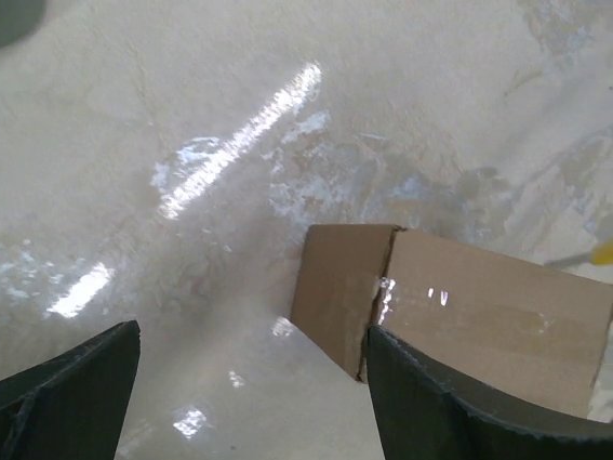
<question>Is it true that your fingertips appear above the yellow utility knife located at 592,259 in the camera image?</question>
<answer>No.</answer>
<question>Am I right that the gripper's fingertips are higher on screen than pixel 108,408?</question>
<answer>Yes.</answer>
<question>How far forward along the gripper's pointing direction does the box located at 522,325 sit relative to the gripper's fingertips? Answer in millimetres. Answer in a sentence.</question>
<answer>To be level with the box located at 522,325, the gripper must still advance 13 mm.</answer>
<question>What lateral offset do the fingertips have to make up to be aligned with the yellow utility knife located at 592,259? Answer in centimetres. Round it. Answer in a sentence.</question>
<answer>The side-to-side move that centers the gripper on the yellow utility knife located at 592,259 is 24 cm to the right.</answer>
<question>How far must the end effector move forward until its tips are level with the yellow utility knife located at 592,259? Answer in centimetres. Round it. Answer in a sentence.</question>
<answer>The fingertips would come level with the yellow utility knife located at 592,259 after a forward move of 12 cm.</answer>
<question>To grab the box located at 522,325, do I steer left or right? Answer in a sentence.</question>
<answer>To reach the box located at 522,325, the hand has to go right.</answer>
